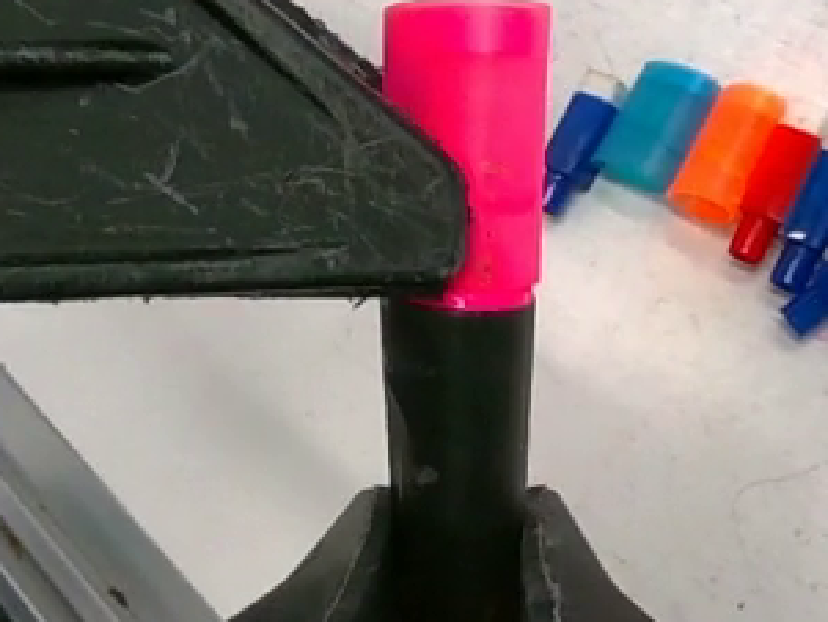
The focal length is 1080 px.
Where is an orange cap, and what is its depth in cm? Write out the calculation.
Location: (708, 188)
Edge pixels: (696, 215), (760, 87)
Apparent size = √((760 − 696)² + (215 − 87)²) = 143 px
Real size ≈ 3.4 cm
Depth = focal length × real size / apparent size = 1080 × 3.4 / 143 = 25.7 cm
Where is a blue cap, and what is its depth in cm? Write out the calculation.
Location: (664, 108)
Edge pixels: (626, 183), (687, 66)
Apparent size = √((687 − 626)² + (183 − 66)²) = 132 px
Real size ≈ 3.3 cm
Depth = focal length × real size / apparent size = 1080 × 3.3 / 132 = 27.0 cm
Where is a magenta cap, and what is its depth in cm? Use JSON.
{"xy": [469, 59], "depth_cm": 11.1}
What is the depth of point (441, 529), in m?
0.13
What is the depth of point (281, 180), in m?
0.11
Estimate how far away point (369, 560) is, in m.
0.12
